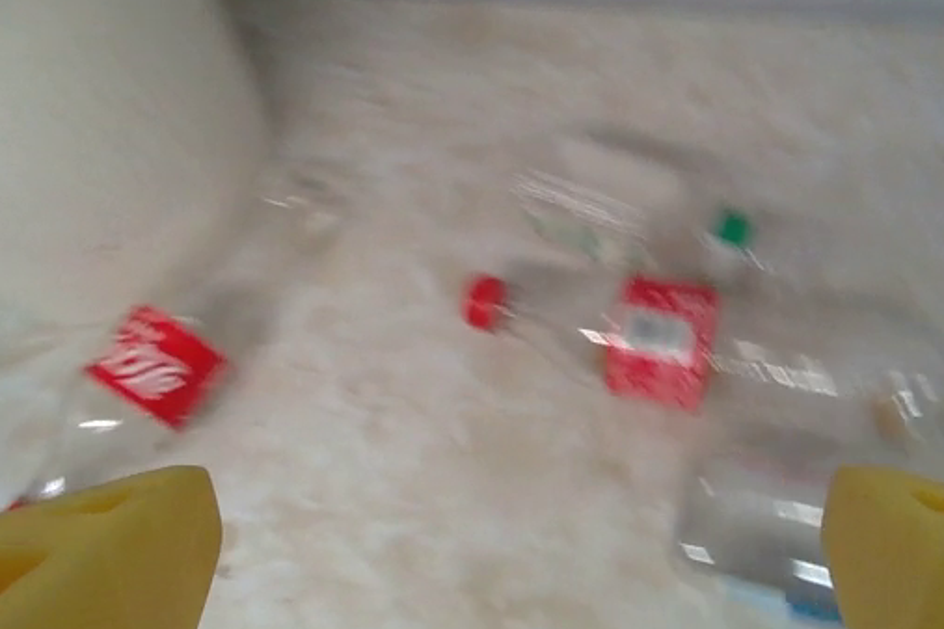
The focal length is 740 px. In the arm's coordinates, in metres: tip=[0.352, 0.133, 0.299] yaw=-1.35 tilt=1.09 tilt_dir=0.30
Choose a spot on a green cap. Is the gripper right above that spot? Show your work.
Green cap: at (730, 227)
Going straight down, the gripper lands: below the image
Offset right in the image ≈ 0.079 m
Offset up in the image ≈ 0.201 m
Image right, in the arm's axes = (cos(yaw), sin(yaw)) = (cos(-1.35), sin(-1.35)) = (0.219, -0.976)
Image up, in the arm's axes = (-sin(yaw), cos(yaw)) = (0.976, 0.219)
Move = offset right · image right + offset up · image up = 0.079 · (0.219, -0.976) + 0.201 · (0.976, 0.219) = (0.213, -0.033) m
New position = tip + move = (0.352, 0.133) + (0.213, -0.033) = (0.565, 0.100) m
Distance to move = √(0.213² + (-0.033)²) = 0.216 m
Lined up (within 0.02 m)? 0.216 ≥ 0.02, so no
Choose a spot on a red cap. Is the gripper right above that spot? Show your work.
Red cap: at (486, 293)
Going straight down, the gripper lands: below the image
Offset right in the image ≈ -0.052 m
Offset up in the image ≈ 0.174 m
Image right, in the arm's axes = (cos(yaw), sin(yaw)) = (cos(-1.35), sin(-1.35)) = (0.219, -0.976)
Image up, in the arm's axes = (-sin(yaw), cos(yaw)) = (0.976, 0.219)
Move = offset right · image right + offset up · image up = -0.052 · (0.219, -0.976) + 0.174 · (0.976, 0.219) = (0.158, 0.089) m
New position = tip + move = (0.352, 0.133) + (0.158, 0.089) = (0.510, 0.222) m
Distance to move = √(0.158² + 0.089²) = 0.181 m
Lined up (within 0.02 m)? 0.181 ≥ 0.02, so no
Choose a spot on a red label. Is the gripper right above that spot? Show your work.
Red label: at (159, 365)
Going straight down, the gripper lands: below the image
Offset right in the image ≈ -0.222 m
Offset up in the image ≈ 0.138 m
Image right, in the arm's axes = (cos(yaw), sin(yaw)) = (cos(-1.35), sin(-1.35)) = (0.219, -0.976)
Image up, in the arm's axes = (-sin(yaw), cos(yaw)) = (0.976, 0.219)
Move = offset right · image right + offset up · image up = -0.222 · (0.219, -0.976) + 0.138 · (0.976, 0.219) = (0.086, 0.247) m
New position = tip + move = (0.352, 0.133) + (0.086, 0.247) = (0.438, 0.380) m
Distance to move = √(0.086² + 0.247²) = 0.262 m
Lined up (within 0.02 m)? 0.262 ≥ 0.02, so no
